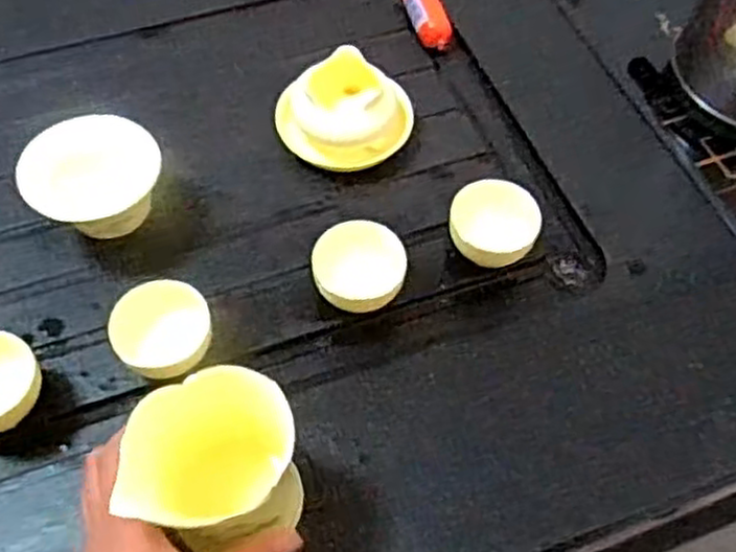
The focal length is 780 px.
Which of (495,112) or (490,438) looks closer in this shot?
(490,438)

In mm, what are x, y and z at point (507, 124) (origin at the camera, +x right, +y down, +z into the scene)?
(109, -120, 621)

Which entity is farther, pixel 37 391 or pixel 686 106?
pixel 686 106

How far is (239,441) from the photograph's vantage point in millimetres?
372

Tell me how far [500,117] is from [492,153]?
39mm

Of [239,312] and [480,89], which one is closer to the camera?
[239,312]

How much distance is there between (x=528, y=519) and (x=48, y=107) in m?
0.47

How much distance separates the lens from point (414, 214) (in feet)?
1.88

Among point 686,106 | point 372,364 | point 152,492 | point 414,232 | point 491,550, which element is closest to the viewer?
point 152,492

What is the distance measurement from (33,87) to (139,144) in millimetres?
167

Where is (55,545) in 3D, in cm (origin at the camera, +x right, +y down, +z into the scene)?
(-17.5, 14.9, 43.7)

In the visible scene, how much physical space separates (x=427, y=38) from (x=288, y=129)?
16.1cm

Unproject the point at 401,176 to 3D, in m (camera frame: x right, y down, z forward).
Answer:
(0.025, -0.076, 0.593)

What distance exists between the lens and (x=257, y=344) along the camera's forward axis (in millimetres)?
514

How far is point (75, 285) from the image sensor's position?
533mm

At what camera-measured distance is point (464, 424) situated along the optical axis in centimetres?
49.4

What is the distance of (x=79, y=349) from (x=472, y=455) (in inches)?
10.15

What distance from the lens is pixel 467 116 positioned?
62.7 cm

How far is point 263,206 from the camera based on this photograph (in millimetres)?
570

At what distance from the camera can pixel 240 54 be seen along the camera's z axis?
0.65m

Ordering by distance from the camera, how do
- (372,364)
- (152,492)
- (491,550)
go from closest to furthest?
1. (152,492)
2. (491,550)
3. (372,364)

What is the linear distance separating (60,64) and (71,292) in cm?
22.2

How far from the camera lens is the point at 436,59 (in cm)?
66.2
